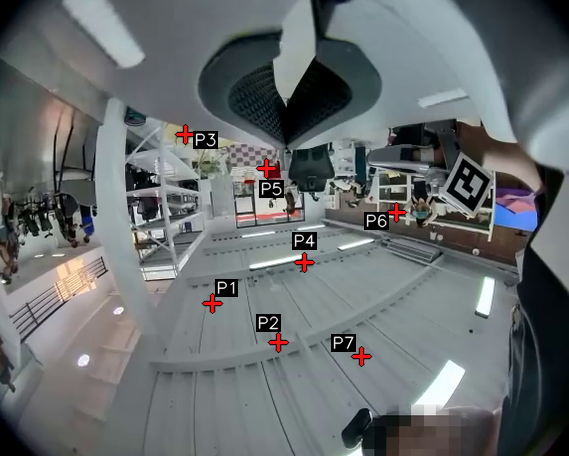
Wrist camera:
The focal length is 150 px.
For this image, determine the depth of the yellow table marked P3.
That's 2.8 ft.
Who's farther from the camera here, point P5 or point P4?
That's point P4.
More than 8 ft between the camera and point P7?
no
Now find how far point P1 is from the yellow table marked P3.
~8.2 ft
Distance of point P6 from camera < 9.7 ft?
no
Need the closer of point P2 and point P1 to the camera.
The closer one is point P2.
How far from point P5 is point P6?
Estimated: 13.5 ft.
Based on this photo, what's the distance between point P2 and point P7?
Somewhere around 3.0 ft.
